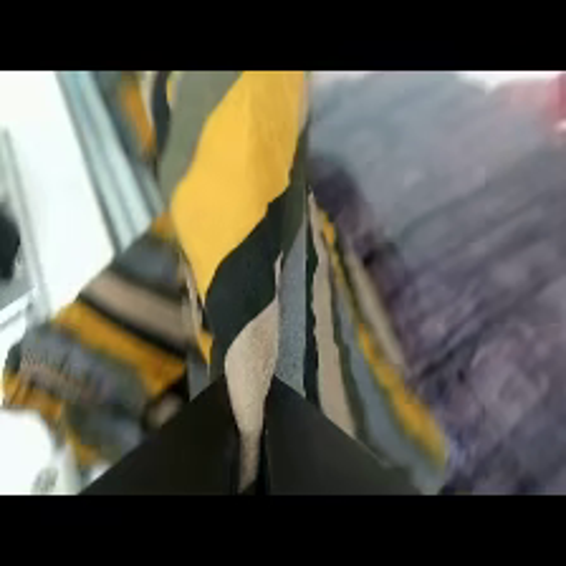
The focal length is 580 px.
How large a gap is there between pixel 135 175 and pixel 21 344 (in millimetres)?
201

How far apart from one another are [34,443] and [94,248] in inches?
7.20

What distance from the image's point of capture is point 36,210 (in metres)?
0.596

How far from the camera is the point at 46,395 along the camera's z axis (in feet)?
1.459

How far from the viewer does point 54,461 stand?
440 mm

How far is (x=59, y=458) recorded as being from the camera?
43.6 centimetres

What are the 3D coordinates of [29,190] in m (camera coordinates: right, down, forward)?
(-0.230, -0.130, 0.616)

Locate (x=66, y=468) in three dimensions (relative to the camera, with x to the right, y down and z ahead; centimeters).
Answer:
(-13.3, 11.5, 43.1)

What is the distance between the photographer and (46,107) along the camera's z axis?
26.80 inches

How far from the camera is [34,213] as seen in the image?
59.4 centimetres

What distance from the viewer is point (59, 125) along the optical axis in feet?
2.144

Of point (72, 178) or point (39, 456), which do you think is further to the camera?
point (72, 178)

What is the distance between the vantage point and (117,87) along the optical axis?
641 mm

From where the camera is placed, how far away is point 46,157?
63.4cm

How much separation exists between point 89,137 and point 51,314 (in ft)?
0.706

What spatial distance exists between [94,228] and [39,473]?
0.230 meters

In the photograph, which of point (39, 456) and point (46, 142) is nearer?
point (39, 456)

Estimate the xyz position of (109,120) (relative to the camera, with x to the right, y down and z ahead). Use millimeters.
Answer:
(-145, -207, 620)

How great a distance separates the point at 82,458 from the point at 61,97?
45.0 cm

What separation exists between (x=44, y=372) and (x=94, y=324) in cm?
5.3
